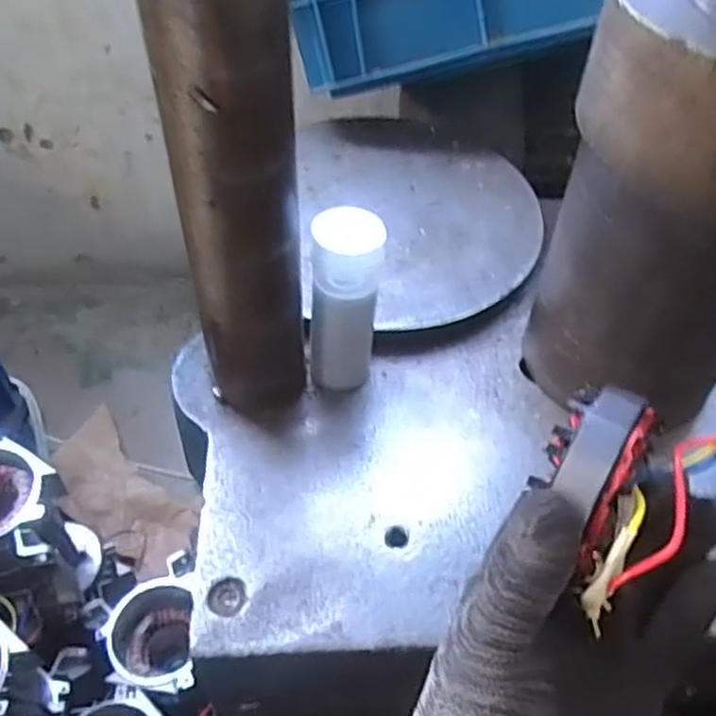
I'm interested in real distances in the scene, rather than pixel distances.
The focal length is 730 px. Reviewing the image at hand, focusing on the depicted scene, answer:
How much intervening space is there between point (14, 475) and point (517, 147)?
22.40 inches

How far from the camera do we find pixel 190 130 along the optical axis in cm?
33.3

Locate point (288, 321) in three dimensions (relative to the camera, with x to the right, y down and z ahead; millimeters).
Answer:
(-42, -22, 447)

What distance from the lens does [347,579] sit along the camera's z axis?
41.3 centimetres

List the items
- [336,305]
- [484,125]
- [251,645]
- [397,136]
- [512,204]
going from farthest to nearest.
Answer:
[484,125]
[397,136]
[512,204]
[336,305]
[251,645]

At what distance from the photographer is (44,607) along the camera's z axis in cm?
68.5

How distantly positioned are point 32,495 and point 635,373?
0.499m

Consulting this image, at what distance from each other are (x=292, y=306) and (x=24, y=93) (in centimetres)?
72.9

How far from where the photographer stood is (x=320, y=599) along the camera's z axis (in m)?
0.407

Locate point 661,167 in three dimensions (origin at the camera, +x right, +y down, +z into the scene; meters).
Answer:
(0.144, -0.090, 0.345)

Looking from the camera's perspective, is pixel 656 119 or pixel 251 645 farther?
pixel 251 645

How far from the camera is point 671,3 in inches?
13.02

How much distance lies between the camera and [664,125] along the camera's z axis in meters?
0.331

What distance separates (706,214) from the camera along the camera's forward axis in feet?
1.140

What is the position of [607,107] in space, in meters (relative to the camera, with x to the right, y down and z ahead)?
(0.122, -0.122, 0.356)

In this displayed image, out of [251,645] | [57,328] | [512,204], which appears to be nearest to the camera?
[251,645]

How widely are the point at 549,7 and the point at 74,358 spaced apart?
833mm

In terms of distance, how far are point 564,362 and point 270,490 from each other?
206mm

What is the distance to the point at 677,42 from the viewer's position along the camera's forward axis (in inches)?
12.10

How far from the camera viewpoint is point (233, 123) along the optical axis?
325 mm

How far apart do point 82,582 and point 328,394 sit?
1.239 feet

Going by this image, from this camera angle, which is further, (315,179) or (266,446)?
(315,179)

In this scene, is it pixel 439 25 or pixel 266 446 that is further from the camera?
pixel 439 25
